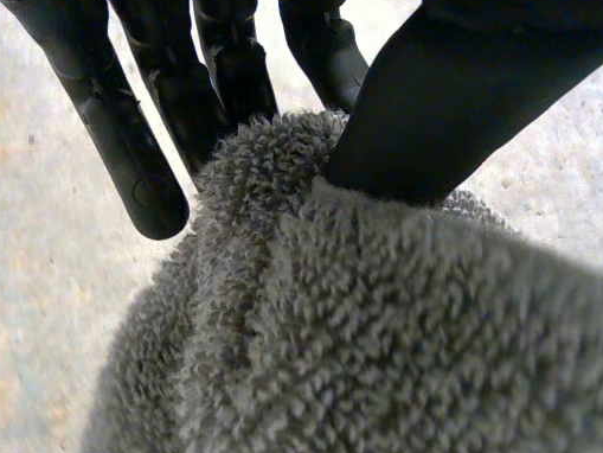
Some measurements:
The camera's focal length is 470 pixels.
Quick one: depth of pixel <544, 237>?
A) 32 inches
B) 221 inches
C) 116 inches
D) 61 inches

A

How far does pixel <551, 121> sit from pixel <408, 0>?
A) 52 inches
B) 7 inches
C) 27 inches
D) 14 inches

D

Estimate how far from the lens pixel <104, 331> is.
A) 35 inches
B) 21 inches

B

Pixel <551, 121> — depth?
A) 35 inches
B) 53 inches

A

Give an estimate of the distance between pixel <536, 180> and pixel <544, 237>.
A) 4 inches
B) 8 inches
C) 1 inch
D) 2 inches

A

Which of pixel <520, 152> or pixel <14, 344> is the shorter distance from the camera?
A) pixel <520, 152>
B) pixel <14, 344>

B

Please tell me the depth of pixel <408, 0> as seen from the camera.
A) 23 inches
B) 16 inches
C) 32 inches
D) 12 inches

C

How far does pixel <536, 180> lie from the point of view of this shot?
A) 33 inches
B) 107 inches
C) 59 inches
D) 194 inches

A

